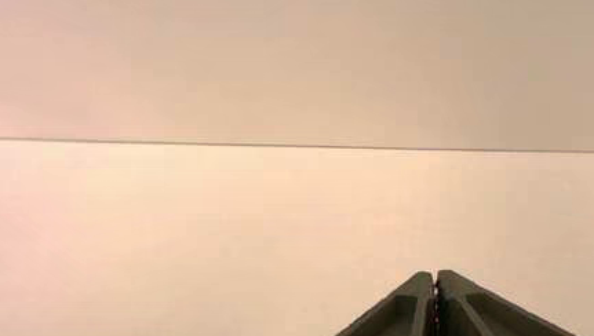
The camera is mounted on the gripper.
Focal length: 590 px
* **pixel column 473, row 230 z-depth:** 59.2 cm
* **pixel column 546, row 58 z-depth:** 59.2 cm
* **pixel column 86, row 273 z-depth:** 67.2 cm
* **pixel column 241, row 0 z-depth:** 67.0 cm
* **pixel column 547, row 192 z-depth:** 61.0 cm
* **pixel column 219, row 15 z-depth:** 69.0 cm
